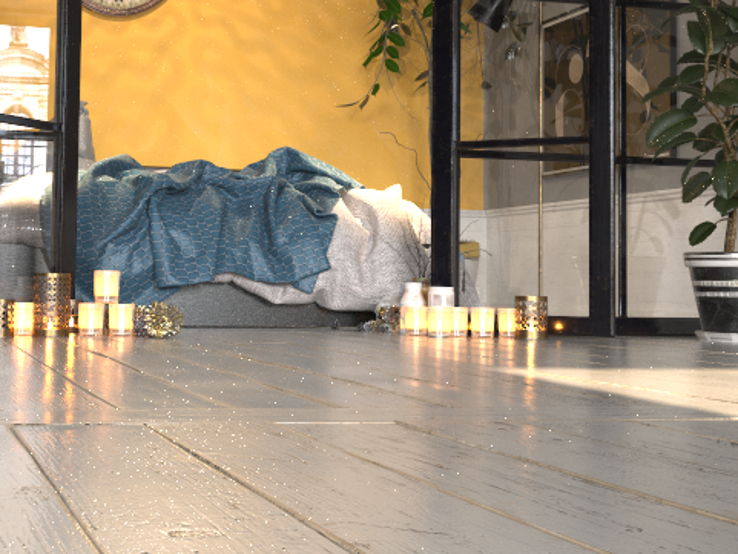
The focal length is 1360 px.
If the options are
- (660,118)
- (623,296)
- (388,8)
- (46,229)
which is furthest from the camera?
(388,8)

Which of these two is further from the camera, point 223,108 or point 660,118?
point 223,108

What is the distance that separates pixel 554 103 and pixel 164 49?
3.12m

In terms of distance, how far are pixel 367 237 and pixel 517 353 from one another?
175cm

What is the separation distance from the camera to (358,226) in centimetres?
518

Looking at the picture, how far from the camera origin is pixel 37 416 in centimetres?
165

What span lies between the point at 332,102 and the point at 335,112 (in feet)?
0.20

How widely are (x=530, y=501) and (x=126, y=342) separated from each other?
8.80 ft

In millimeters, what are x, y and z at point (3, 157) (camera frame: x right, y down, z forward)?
(-1113, -363, 4049)

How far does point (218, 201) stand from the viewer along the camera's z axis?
5.09 m

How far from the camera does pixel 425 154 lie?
25.1 ft

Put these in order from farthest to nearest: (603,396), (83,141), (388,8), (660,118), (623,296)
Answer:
(388,8)
(83,141)
(623,296)
(660,118)
(603,396)

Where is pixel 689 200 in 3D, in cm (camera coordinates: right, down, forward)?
(108, -27, 474)

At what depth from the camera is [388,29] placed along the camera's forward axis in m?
7.19

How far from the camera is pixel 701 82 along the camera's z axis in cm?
493

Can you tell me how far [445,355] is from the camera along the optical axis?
3.39 metres

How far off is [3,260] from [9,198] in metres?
0.19

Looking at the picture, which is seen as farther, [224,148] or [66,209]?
[224,148]

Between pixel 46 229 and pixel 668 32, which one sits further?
pixel 668 32

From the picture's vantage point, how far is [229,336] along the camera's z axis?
166 inches

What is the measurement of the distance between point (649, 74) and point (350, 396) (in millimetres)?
3320

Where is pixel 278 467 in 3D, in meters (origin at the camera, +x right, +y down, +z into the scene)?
(-0.08, 0.17, 1.25)

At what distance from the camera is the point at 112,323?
4042 millimetres
